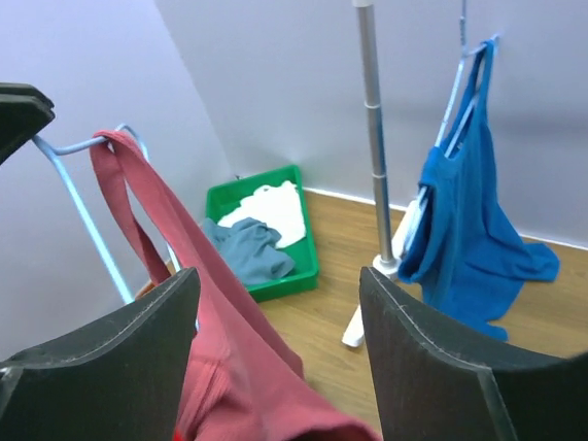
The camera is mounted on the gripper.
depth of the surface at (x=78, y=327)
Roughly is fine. 35 in.
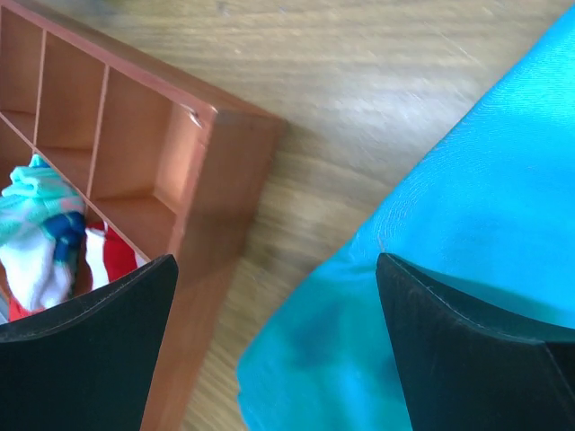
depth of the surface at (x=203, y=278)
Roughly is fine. 8 in.
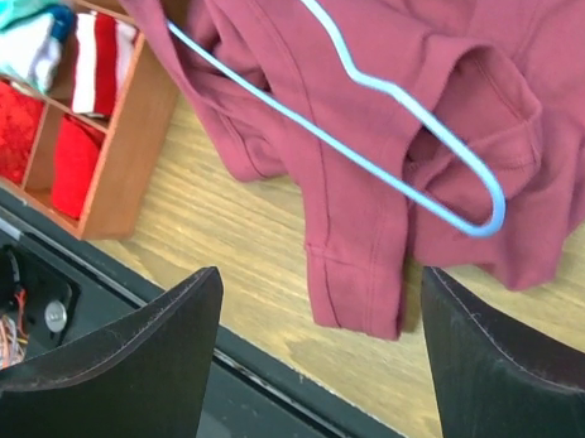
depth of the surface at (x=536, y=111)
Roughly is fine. 9 in.
